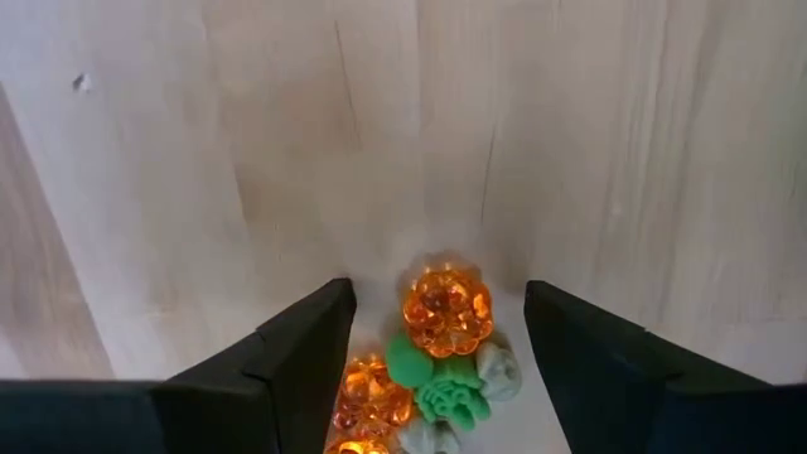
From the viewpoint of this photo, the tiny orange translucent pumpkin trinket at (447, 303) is 0.104 m away.
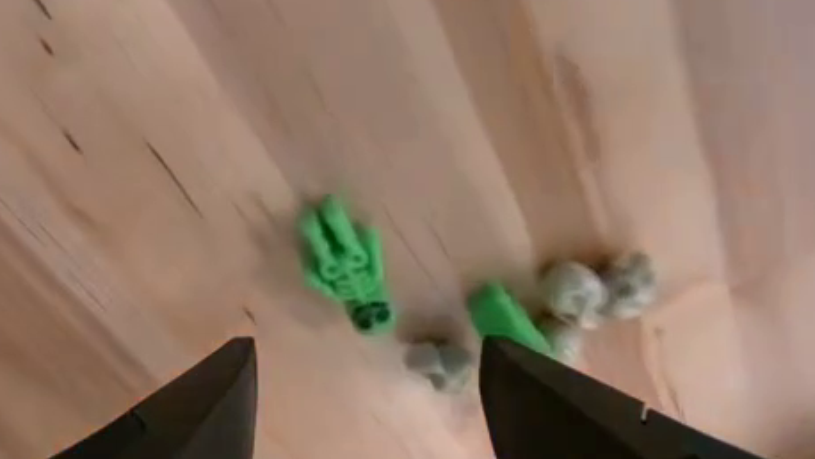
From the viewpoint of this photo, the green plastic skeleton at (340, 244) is 0.133 m away.
